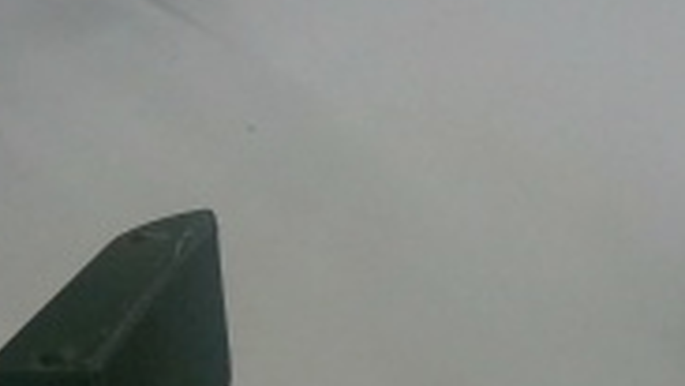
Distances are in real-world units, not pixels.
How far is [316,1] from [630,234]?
5.23 inches

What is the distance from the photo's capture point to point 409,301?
0.625 feet

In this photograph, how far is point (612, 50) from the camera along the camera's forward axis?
0.239 m

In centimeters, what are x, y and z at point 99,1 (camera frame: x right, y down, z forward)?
(-8.0, -6.3, 28.9)

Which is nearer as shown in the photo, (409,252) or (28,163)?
(409,252)

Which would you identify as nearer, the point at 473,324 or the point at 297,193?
the point at 473,324

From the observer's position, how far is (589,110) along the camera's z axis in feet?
0.736

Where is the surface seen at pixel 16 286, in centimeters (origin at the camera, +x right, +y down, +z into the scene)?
(-8.0, 2.4, 21.0)

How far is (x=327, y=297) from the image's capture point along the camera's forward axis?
0.640ft

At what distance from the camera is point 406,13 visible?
26.3cm

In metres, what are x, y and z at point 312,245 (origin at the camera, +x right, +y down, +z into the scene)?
(-0.007, 0.013, 0.206)

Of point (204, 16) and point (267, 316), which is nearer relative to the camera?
point (267, 316)

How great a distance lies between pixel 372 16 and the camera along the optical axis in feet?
0.868

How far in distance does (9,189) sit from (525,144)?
14.1 cm

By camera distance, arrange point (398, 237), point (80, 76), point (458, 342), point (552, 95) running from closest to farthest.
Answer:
point (458, 342), point (398, 237), point (552, 95), point (80, 76)

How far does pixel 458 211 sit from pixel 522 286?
28 mm

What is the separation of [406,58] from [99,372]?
19.2 cm

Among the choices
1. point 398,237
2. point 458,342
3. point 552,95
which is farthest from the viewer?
point 552,95

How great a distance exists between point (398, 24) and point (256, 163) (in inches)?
2.71

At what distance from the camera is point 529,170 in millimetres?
213

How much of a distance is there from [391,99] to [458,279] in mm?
67

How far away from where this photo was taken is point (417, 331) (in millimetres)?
185

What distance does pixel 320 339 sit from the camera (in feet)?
0.614
